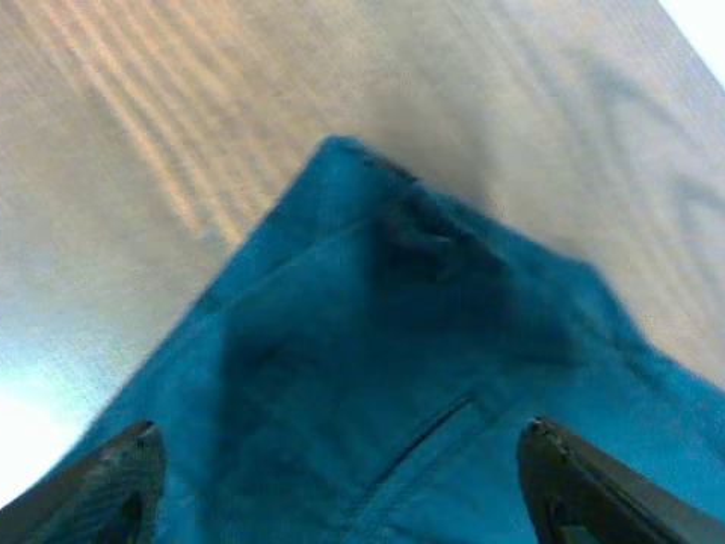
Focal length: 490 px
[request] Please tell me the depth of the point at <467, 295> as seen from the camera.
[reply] About 25.1 cm
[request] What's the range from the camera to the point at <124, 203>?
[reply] About 20.3 cm
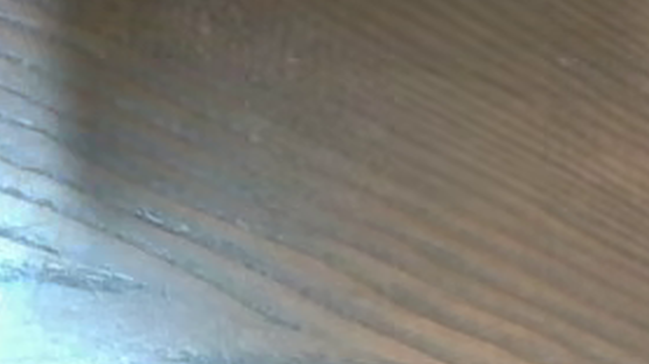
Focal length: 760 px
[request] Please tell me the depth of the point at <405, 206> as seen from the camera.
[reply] About 20.9 cm
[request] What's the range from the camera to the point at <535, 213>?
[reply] About 21.9 cm
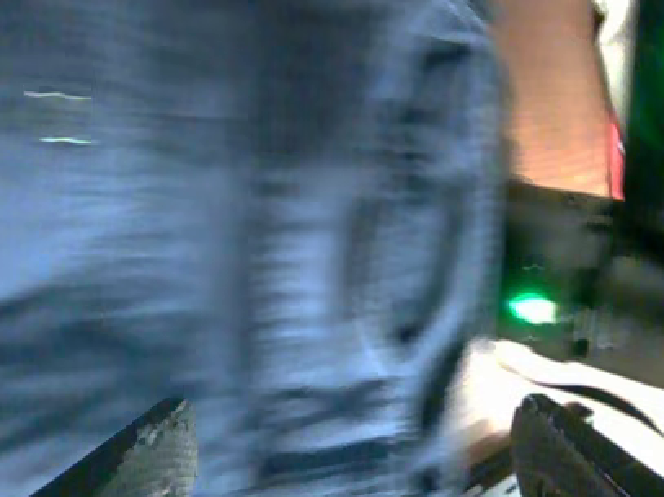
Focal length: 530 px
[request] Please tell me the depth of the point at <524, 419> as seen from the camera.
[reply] About 9.1 cm
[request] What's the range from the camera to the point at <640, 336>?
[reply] About 14.0 cm
